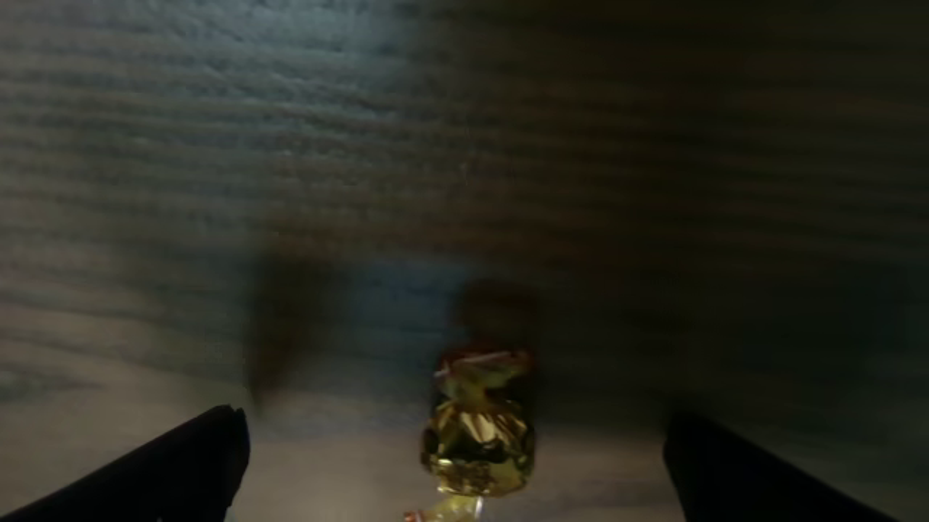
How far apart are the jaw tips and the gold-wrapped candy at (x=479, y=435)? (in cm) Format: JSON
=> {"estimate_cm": 1.3}
